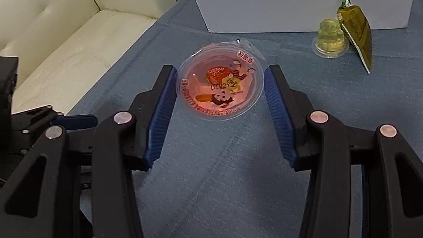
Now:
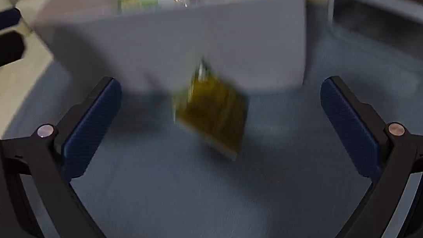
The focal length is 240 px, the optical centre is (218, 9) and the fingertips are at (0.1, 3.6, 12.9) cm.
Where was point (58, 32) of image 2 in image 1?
out of view
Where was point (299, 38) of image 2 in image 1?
out of view
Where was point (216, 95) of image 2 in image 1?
[360, 17]
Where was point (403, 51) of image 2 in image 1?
out of view
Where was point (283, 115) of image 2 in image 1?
[396, 46]
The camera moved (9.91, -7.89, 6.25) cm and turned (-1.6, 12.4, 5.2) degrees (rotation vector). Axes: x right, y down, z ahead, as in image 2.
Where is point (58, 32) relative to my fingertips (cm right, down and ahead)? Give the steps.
Same point in image 1: out of view, so can't triangulate
Depth by eye: about 20.3 cm
Right of the camera: about -16.2 cm
Down from the camera: about 2.3 cm
From the fingertips = (right, down, depth) - fingertips = (-16.2, 2.3, 20.3) - (0.1, 3.6, 12.9) = (-16.3, -1.3, 7.4) cm
Is that point where the fingertips would close? no
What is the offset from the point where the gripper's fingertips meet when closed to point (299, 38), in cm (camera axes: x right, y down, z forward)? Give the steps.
Same point in image 1: out of view, so can't triangulate
Depth by eye: about 16.6 cm
Right of the camera: about 5.9 cm
Down from the camera: about 2.1 cm
From the fingertips = (right, down, depth) - fingertips = (5.9, 2.1, 16.6) - (0.1, 3.6, 12.9) = (5.8, -1.5, 3.7) cm
Is that point where the fingertips would close? no
